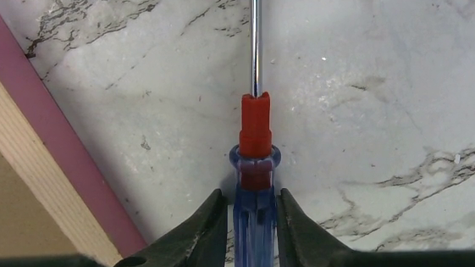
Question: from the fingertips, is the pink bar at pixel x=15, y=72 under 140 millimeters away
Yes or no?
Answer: yes

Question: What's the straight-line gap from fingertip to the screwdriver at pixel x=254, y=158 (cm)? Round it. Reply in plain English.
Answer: The gap between the jaw tips and the screwdriver at pixel x=254, y=158 is about 3 centimeters.

